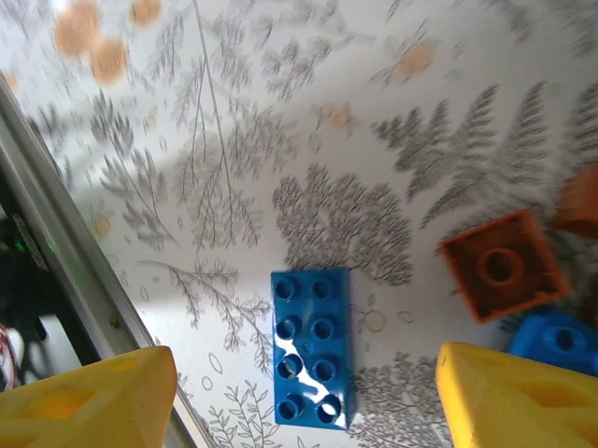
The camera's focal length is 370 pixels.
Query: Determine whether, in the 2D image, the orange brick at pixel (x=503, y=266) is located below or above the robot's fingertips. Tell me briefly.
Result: The orange brick at pixel (x=503, y=266) appears above the robot's fingertips in the 2D image.
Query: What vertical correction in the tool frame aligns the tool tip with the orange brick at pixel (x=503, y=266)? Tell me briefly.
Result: 0.1 inches up in the wrist view.
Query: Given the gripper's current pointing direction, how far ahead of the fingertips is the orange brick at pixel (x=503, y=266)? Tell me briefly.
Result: Something like 1.6 inches.
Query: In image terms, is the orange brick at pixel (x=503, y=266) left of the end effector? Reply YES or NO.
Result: NO
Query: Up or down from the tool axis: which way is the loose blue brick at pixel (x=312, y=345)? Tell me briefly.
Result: Shift down.
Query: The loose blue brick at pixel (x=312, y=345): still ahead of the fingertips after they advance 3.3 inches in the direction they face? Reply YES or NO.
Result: NO
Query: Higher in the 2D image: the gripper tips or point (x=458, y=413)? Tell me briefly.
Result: The gripper tips are higher in the 2D image.
